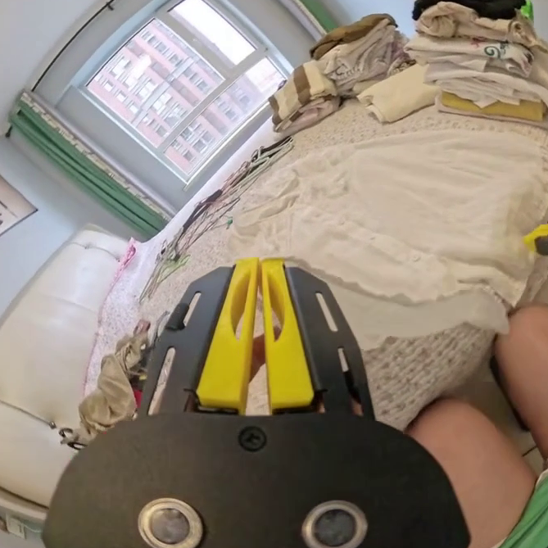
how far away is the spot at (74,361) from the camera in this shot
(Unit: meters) Maybe 0.690 m.
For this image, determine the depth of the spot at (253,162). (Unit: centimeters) It's about 101.1 cm away.
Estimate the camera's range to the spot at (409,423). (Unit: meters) 0.243 m, roughly.
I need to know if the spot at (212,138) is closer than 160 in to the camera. yes
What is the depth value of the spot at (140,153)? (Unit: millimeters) Depth: 1849 mm.
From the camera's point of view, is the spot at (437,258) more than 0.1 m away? yes
